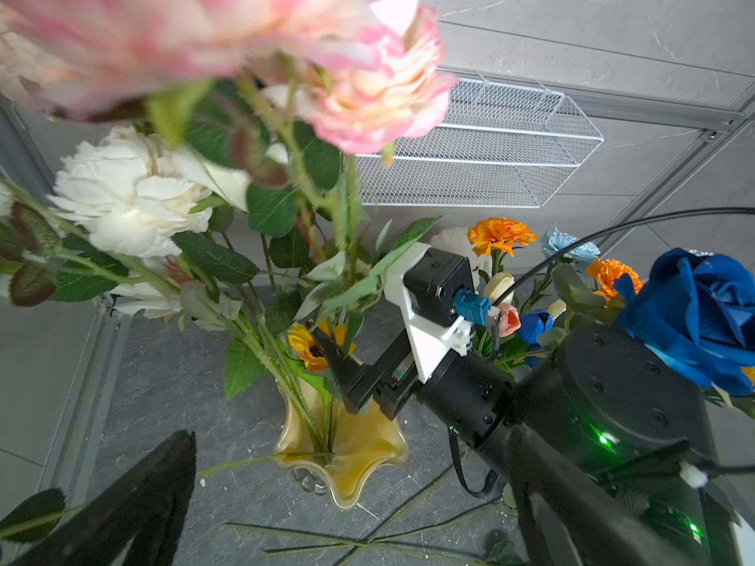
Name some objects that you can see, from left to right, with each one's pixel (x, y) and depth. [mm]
1. white artificial flower: [126, 190]; 148 mm
2. yellow vase: [365, 441]; 370 mm
3. orange artificial flower: [502, 234]; 378 mm
4. pink artificial flower: [510, 322]; 343 mm
5. light blue artificial flower: [553, 241]; 381 mm

